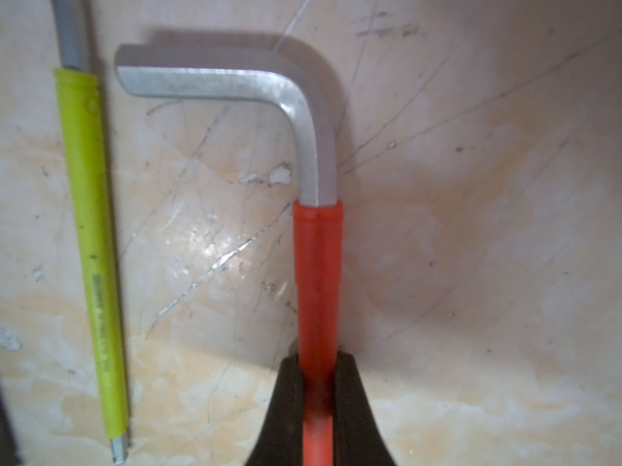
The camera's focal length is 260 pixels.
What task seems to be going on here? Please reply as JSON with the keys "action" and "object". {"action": "grasping", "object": "red hex key"}
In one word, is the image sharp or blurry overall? Blurry
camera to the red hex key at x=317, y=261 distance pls 7.2 cm, roughly.
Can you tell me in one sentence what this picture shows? A close-up of a red-sleeved hex key between two dark gripper fingers, with a yellow-green-sleeved one lying to its left on a scratched, pale surface.
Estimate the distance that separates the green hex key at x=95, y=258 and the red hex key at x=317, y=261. That's roughly 6.7 cm.
